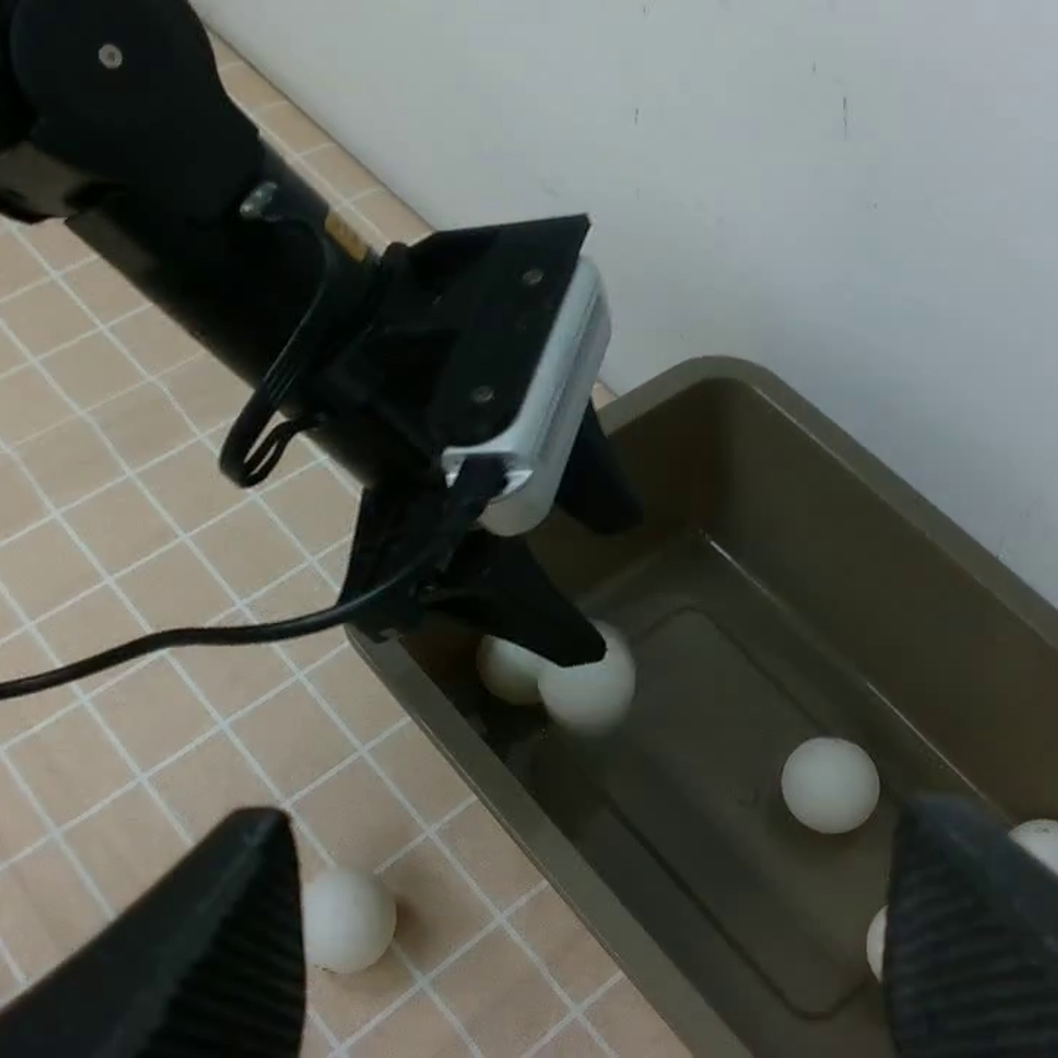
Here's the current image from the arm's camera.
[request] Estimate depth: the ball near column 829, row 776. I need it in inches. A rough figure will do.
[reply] 22 inches
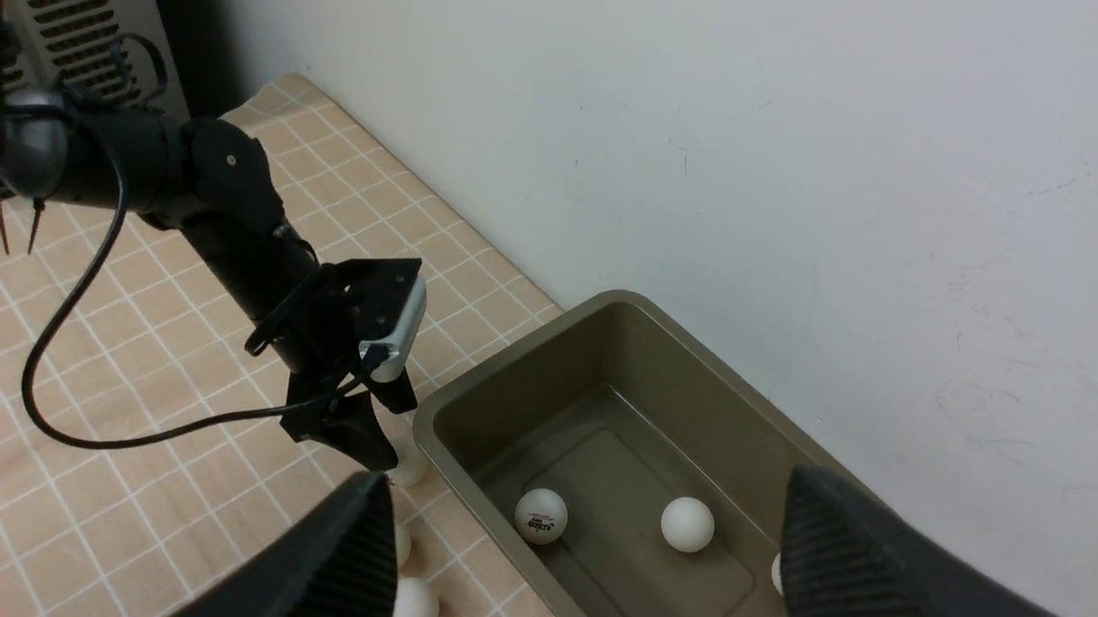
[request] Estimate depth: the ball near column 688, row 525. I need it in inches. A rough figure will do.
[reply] 23 inches
